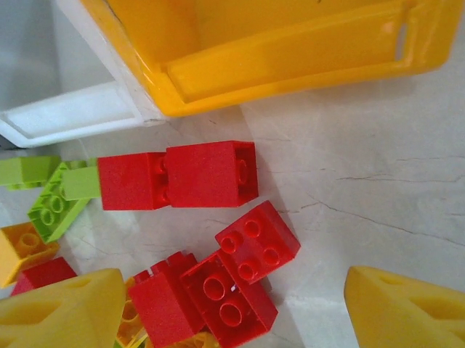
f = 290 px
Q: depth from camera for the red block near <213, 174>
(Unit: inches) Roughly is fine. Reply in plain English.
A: Measured from the camera, the red block near <213, 174> is 5 inches away.
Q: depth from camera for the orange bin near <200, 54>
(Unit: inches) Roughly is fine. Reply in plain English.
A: Measured from the camera, the orange bin near <200, 54> is 5 inches away.
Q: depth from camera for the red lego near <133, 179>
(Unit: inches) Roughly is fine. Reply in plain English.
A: Measured from the camera, the red lego near <133, 179> is 6 inches away.
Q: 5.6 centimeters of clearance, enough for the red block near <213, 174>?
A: Yes
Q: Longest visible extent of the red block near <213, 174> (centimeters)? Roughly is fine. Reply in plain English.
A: The longest visible dimension of the red block near <213, 174> is 5 centimeters.
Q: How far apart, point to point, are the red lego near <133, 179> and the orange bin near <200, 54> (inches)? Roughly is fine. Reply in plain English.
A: The 3D distance between the red lego near <133, 179> and the orange bin near <200, 54> comes to 3 inches.
